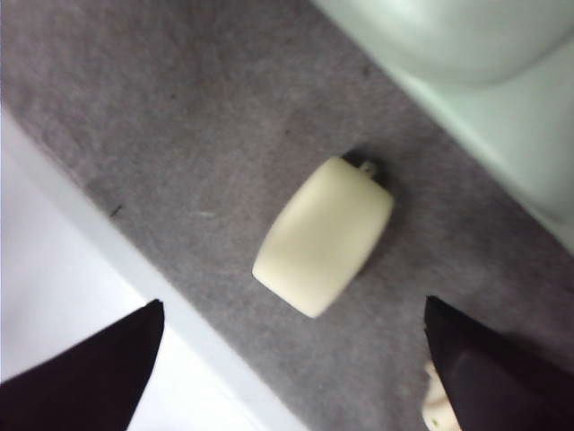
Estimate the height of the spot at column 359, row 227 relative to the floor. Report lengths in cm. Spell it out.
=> four centimetres
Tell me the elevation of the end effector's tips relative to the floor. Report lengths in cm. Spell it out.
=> six centimetres
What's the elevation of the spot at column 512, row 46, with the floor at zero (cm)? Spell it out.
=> eight centimetres
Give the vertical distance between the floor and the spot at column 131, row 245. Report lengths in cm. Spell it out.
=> zero centimetres
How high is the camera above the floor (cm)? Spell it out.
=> eighteen centimetres
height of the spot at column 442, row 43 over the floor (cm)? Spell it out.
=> eight centimetres
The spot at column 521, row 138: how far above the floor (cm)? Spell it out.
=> five centimetres
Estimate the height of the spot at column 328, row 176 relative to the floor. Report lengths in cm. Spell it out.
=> three centimetres
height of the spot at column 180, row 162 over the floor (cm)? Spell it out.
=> zero centimetres
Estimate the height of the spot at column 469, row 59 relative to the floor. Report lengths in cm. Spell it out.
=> eight centimetres
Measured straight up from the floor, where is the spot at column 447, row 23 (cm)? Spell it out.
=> eight centimetres
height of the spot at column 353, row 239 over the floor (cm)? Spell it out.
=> four centimetres
